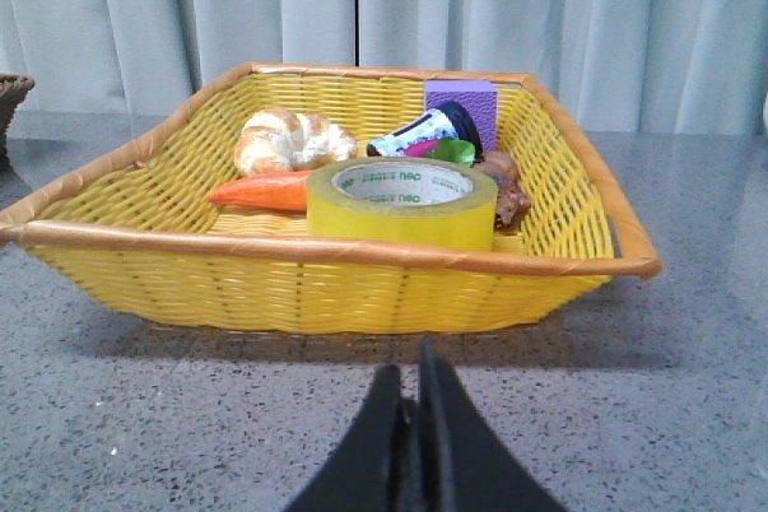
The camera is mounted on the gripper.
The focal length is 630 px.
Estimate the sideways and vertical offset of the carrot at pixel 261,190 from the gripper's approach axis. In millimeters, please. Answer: 103 mm to the left, 50 mm down
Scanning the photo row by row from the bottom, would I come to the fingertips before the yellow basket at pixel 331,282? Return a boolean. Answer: True
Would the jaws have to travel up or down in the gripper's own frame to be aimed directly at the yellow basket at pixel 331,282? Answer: Down
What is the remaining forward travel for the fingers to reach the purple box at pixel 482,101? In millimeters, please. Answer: 430 mm
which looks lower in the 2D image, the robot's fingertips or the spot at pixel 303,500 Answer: The spot at pixel 303,500
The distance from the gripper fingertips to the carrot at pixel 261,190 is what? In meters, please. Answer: 0.339 m
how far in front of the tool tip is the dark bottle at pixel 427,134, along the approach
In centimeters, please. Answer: 37.0 cm
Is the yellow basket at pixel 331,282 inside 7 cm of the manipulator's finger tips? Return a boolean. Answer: False
